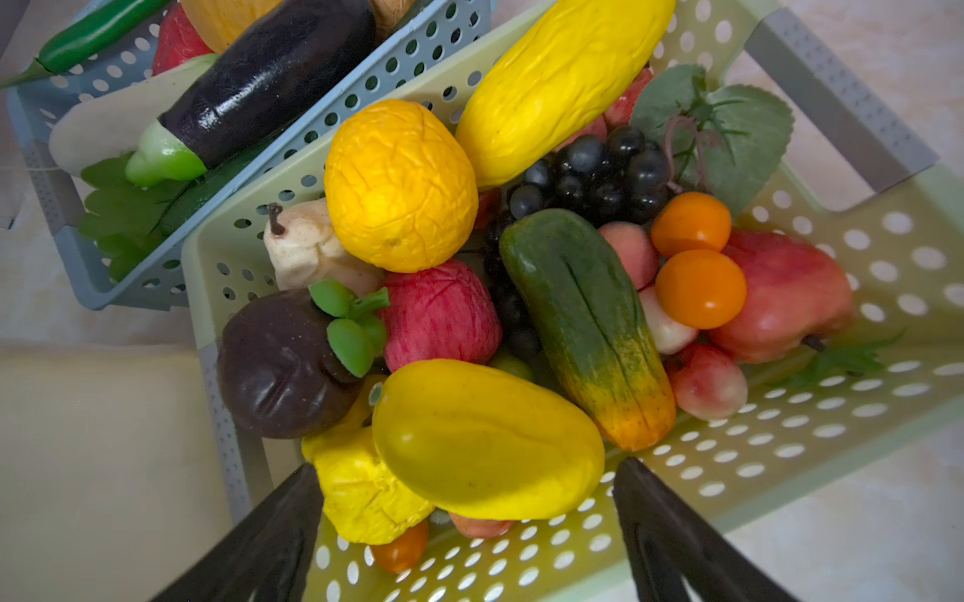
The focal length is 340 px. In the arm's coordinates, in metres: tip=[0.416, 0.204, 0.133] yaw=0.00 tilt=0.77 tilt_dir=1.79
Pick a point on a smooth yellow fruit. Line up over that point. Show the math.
Smooth yellow fruit: pixel (485, 416)
Spot straight below the gripper: (474, 464)
Gap right in the image: about 0.003 m
Gap up in the image: about 0.014 m
Image right, in the arm's axes = (cos(yaw), sin(yaw)) = (cos(0.00), sin(0.00)) = (1.000, 0.000)
Image up, in the arm's axes = (-sin(yaw), cos(yaw)) = (0.000, 1.000)
Move = gap right * image right + gap up * image up = 0.003 * (1.000, 0.000) + 0.014 * (0.000, 1.000) = (0.003, 0.014) m
Target = tip + move = (0.416, 0.204) + (0.003, 0.014) = (0.419, 0.218) m
Length of the move = sqrt(0.003^2 + 0.014^2) = 0.014 m
Lined up before the move (within 0.02 m)? 0.014 < 0.02, so yes
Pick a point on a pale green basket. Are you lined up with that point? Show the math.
Pale green basket: pixel (781, 443)
Spot straight below the gripper: (474, 464)
Gap right in the image: about 0.109 m
Gap up in the image: about 0.003 m
Image right, in the arm's axes = (cos(yaw), sin(yaw)) = (cos(0.00), sin(0.00)) = (1.000, 0.000)
Image up, in the arm's axes = (-sin(yaw), cos(yaw)) = (0.000, 1.000)
Move = gap right * image right + gap up * image up = 0.109 * (1.000, 0.000) + 0.003 * (0.000, 1.000) = (0.109, 0.003) m
Target = tip + move = (0.416, 0.204) + (0.109, 0.003) = (0.525, 0.207) m
Length of the move = sqrt(0.109^2 + 0.003^2) = 0.109 m
Lined up (within 0.02 m)? 0.109 >= 0.02, so no
